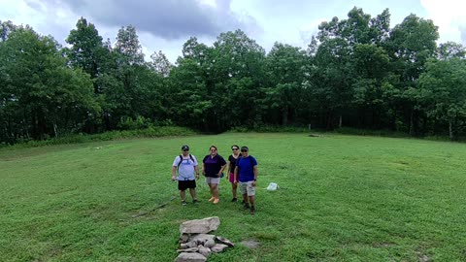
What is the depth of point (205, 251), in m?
5.188
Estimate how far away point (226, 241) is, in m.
5.496
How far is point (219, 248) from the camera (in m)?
5.320
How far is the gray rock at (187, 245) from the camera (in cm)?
535.5
